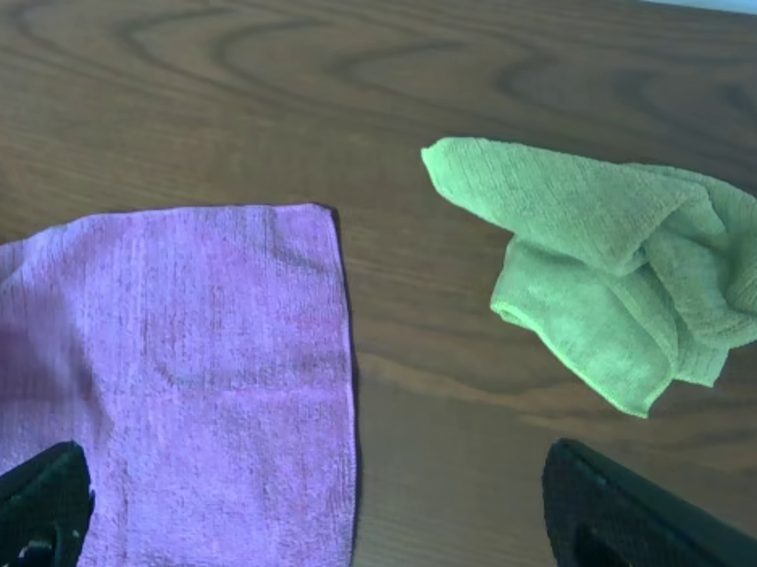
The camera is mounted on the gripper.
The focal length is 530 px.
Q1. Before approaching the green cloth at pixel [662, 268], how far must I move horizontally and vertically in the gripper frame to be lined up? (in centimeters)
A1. Right 22.6 centimeters / down 5.6 centimeters

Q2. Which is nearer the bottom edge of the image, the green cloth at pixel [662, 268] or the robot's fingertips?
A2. The robot's fingertips

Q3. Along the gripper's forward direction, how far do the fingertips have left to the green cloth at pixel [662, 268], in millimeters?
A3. Around 238 millimeters

